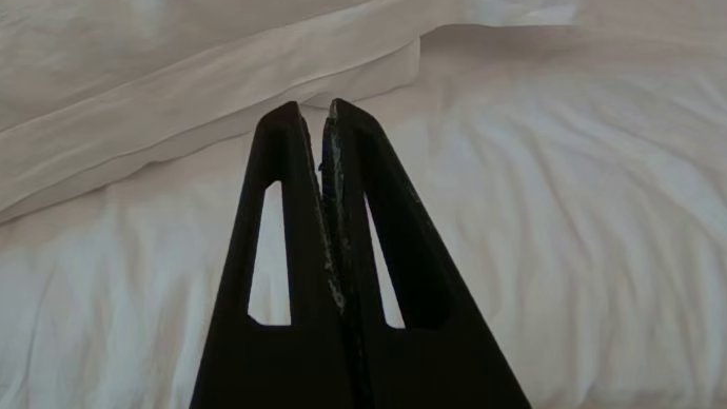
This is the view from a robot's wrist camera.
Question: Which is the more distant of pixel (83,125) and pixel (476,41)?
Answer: Pixel (476,41).

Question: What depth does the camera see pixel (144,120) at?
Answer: 43 cm.

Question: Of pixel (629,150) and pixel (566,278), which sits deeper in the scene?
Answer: Pixel (629,150).

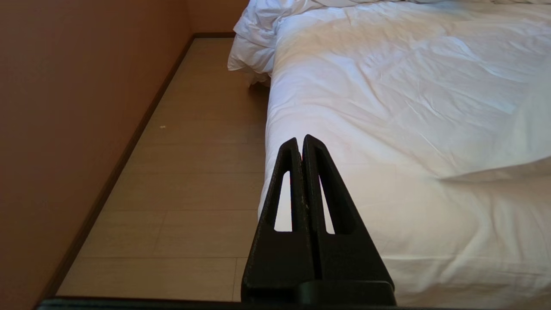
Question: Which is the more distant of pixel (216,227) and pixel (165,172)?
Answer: Pixel (165,172).

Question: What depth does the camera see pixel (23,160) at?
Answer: 83 cm.

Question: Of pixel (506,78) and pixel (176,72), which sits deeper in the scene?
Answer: Pixel (176,72).

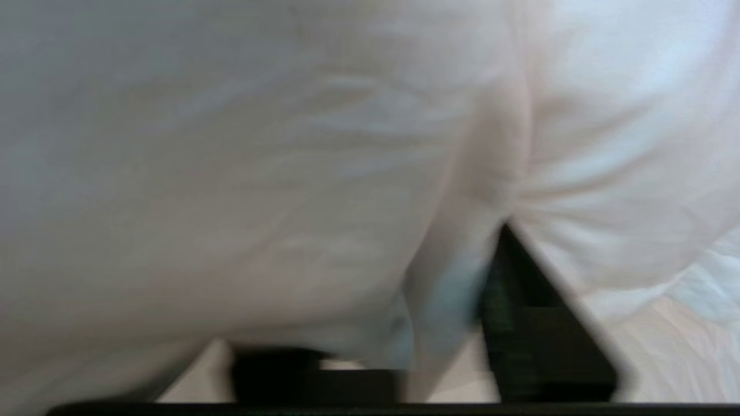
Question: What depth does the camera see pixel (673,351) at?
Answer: 38 cm.

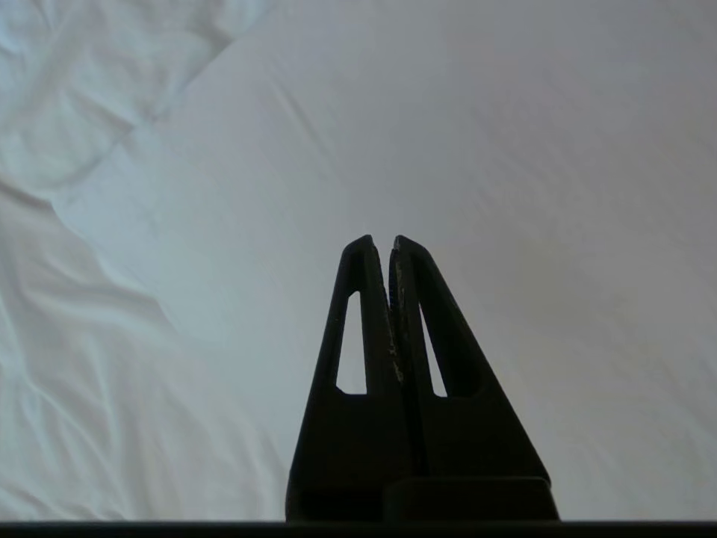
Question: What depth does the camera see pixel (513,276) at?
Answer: 35 cm.

